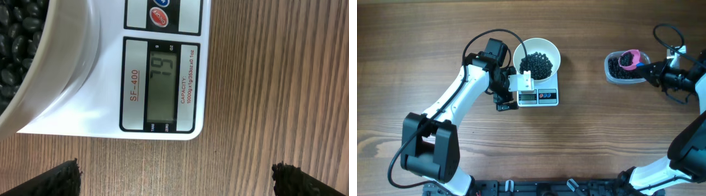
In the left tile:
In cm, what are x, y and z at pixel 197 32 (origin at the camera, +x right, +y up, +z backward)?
(1.7, 4.8, -15.4)

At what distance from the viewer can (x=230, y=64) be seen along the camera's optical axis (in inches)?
6.77

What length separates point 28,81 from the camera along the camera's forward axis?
0.071 metres

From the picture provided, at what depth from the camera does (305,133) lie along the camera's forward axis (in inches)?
6.91

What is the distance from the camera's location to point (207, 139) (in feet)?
0.579

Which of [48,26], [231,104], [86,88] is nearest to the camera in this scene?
[48,26]

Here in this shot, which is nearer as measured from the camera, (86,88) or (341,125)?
(86,88)

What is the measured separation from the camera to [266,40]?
0.170m

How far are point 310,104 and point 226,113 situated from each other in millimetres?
72

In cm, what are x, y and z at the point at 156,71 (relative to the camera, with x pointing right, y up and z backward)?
(-1.3, 1.9, -15.4)

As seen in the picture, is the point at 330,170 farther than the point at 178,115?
Yes

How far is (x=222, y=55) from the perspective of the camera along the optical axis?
0.562 feet

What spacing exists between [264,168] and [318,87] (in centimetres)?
8.3

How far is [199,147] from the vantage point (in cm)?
17.7

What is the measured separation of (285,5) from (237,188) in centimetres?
16.0

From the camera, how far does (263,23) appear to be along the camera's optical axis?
169 millimetres

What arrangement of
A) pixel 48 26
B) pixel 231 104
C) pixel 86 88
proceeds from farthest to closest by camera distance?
pixel 231 104 → pixel 86 88 → pixel 48 26

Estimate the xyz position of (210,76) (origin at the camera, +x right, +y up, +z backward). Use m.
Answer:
(0.029, 0.018, -0.172)

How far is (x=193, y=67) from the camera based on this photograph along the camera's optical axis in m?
0.156

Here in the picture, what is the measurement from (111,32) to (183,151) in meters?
0.109

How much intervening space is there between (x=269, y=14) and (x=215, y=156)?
127 mm

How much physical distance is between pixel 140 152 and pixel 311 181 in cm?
13.0
